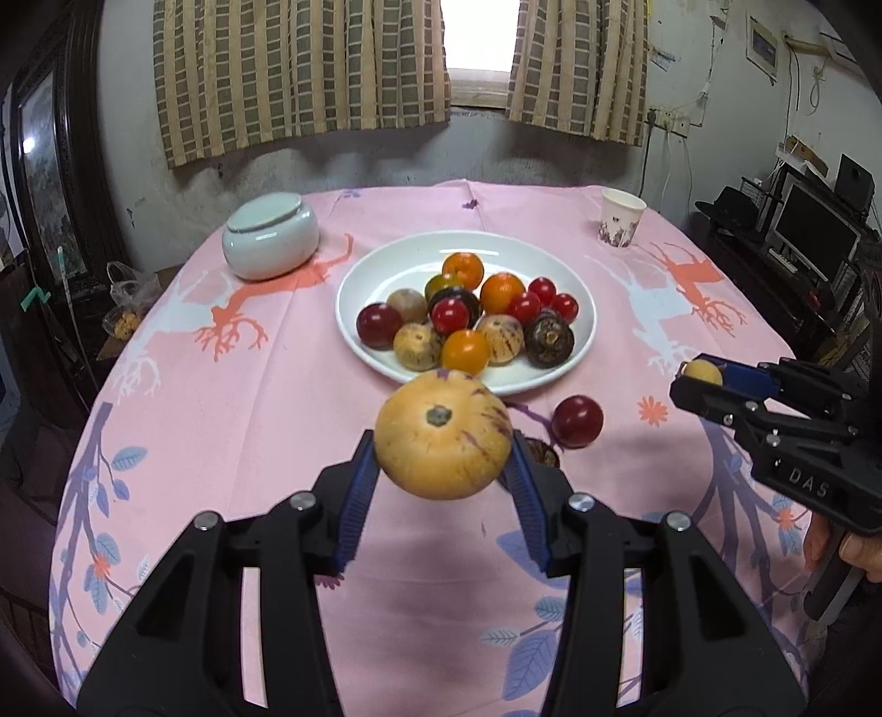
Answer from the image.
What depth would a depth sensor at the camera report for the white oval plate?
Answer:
39.1 centimeters
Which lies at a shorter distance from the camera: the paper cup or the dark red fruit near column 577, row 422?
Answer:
the dark red fruit
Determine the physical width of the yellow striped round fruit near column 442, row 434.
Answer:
4.3 centimeters
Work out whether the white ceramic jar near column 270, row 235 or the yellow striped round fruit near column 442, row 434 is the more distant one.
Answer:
the white ceramic jar
